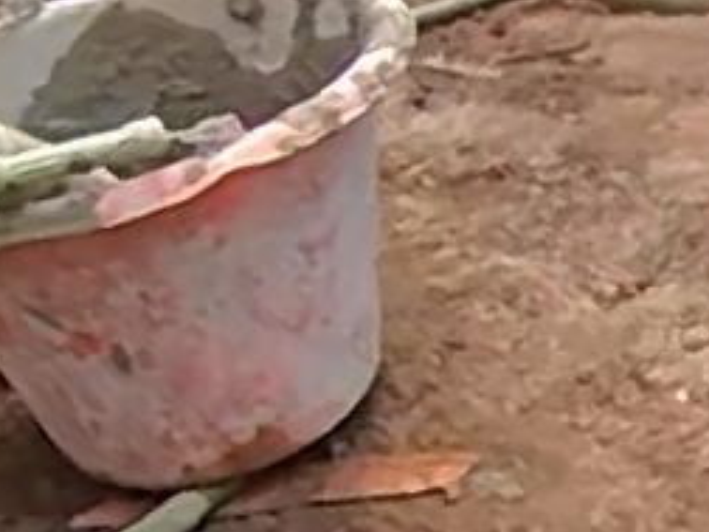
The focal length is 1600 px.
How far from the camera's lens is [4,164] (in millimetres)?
696

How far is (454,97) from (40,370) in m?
0.54

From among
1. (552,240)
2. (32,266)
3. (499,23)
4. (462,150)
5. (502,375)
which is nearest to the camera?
(32,266)

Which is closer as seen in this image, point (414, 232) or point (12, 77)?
point (12, 77)

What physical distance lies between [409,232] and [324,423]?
25.5cm

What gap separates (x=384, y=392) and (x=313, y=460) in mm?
74

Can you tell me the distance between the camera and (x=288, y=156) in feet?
2.41

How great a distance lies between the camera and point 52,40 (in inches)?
37.37

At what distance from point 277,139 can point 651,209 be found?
42.1cm

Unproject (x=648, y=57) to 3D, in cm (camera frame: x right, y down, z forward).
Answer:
(24.0, -17.0, 130.1)

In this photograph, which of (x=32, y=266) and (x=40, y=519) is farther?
(x=40, y=519)

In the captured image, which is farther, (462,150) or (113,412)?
(462,150)

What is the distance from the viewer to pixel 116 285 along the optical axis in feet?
2.51

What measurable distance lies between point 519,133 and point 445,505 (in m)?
0.43

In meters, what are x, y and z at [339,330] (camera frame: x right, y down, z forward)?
(-0.008, 0.034, 0.831)

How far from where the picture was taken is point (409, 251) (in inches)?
41.67

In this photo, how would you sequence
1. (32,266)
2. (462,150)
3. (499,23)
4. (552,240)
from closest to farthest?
1. (32,266)
2. (552,240)
3. (462,150)
4. (499,23)

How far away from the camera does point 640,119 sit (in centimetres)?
118.2

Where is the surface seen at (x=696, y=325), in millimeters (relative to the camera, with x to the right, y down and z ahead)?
(203, 35, 943)

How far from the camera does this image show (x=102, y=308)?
0.77 meters

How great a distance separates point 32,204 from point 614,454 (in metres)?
0.34

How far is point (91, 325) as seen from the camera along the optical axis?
0.78 m

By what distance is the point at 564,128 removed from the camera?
1.19 metres
